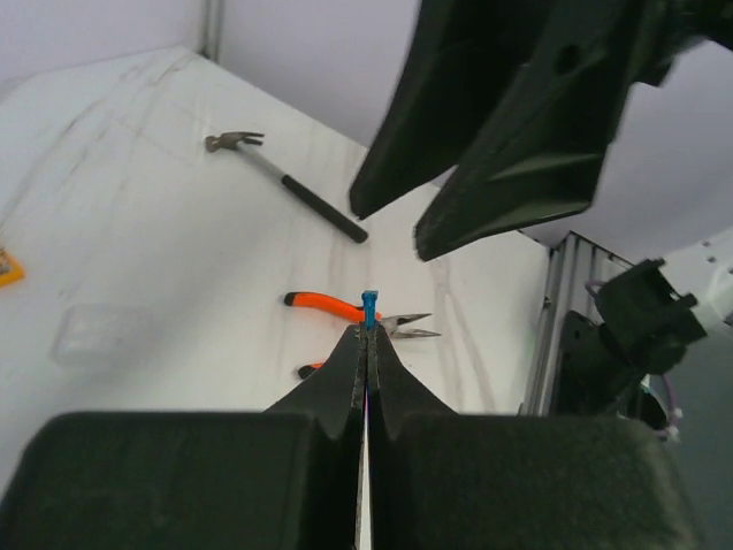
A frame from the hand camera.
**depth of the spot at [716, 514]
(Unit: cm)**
43.5 cm.

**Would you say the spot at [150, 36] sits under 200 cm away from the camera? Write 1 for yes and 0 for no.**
1

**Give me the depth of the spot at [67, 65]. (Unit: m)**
0.607 m.

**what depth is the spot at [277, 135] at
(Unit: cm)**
66.4 cm.

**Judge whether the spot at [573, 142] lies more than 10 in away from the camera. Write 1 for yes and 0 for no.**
0

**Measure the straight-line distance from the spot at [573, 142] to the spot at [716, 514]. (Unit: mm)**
468 mm.

